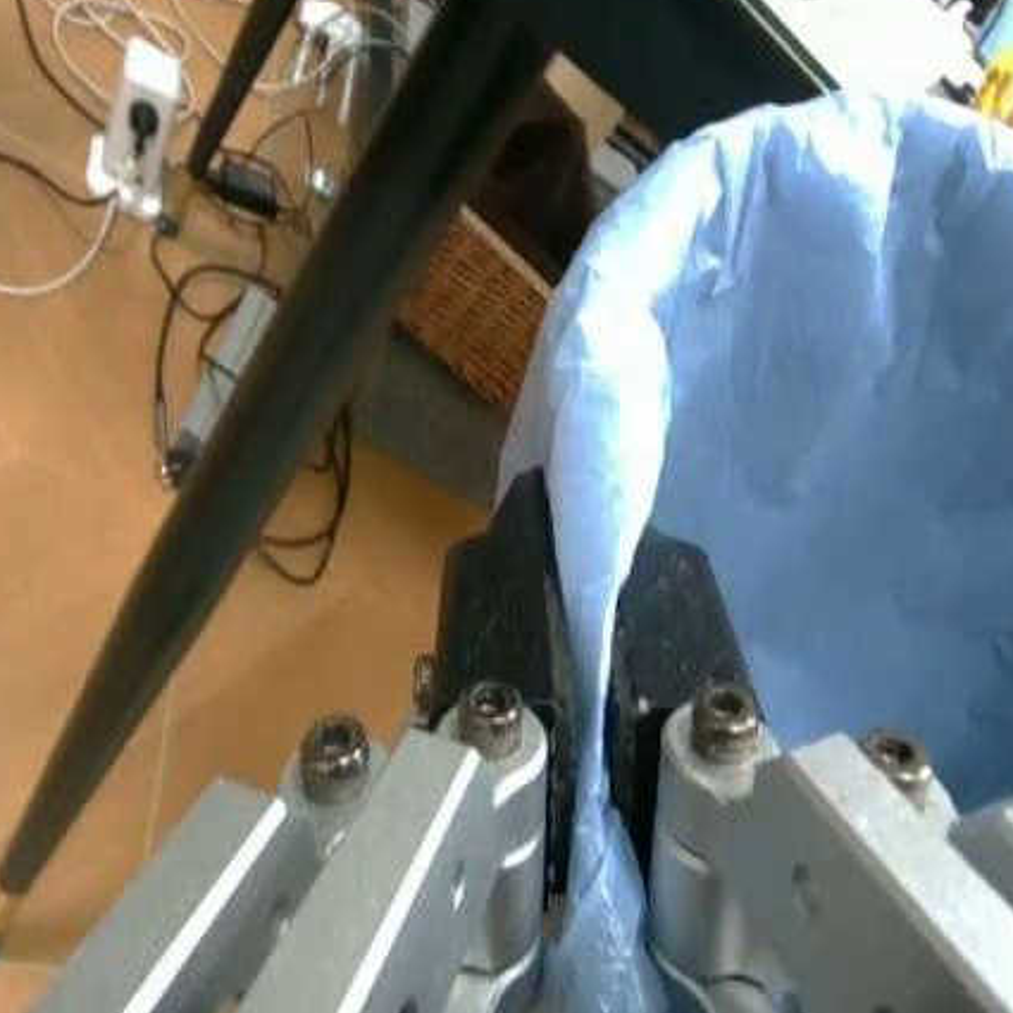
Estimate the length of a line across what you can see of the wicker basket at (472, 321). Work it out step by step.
Physical span ~ 17.5 cm
Endpoints: (441, 358), (524, 263)
Apparent span = sqrt((524 - 441)**2 + (358 - 263)**2) = 126 px
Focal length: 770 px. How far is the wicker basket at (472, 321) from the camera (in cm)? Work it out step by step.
Depth = focal length * physical span / apparent span = 770 * 17.5 / 126 = 106.9 cm
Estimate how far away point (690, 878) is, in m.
0.089
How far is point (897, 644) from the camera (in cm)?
21.8
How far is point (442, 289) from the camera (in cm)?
109.2
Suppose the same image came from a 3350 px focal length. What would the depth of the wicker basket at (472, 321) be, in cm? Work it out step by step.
Depth = focal length * physical span / apparent span = 3350 * 17.5 / 126 = 465.3 cm
